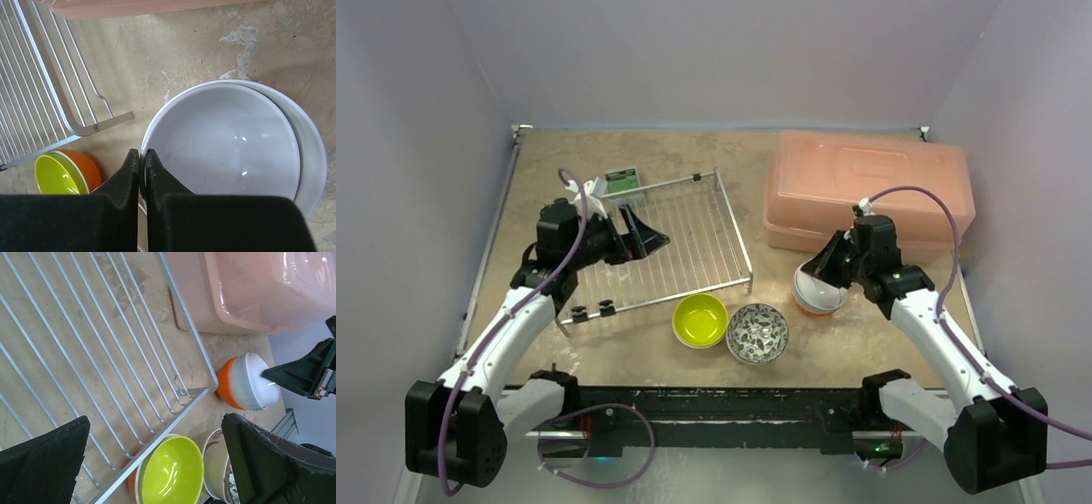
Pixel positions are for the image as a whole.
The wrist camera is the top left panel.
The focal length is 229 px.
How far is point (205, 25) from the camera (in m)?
0.222
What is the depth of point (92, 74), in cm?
32.5
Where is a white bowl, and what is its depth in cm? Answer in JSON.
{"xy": [228, 141], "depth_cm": 15.7}
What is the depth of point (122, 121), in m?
0.288
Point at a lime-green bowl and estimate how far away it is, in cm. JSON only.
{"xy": [52, 176], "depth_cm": 37.4}
